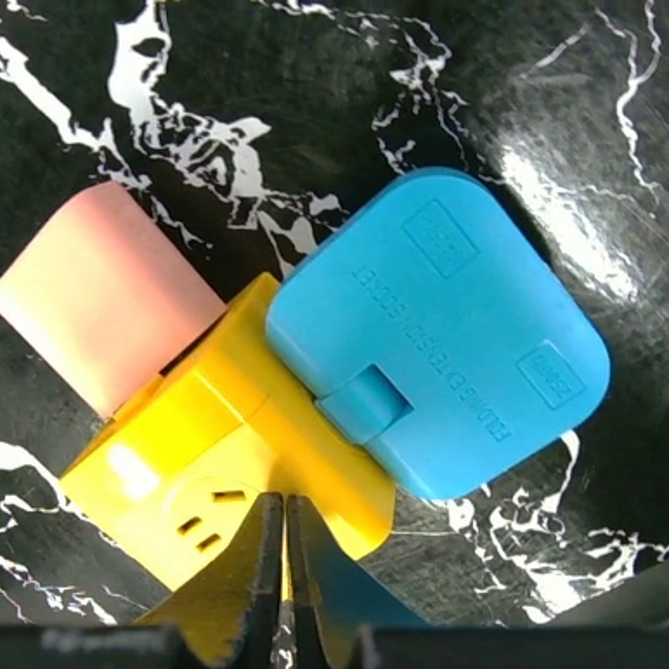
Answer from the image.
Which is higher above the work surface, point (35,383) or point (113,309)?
point (113,309)
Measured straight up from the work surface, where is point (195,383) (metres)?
~0.058 m
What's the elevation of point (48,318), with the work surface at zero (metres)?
~0.039 m
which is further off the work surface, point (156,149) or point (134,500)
point (134,500)
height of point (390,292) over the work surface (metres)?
~0.043 m
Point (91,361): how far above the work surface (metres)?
~0.040 m
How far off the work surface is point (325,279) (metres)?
~0.043 m
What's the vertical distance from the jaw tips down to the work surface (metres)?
~0.063 m
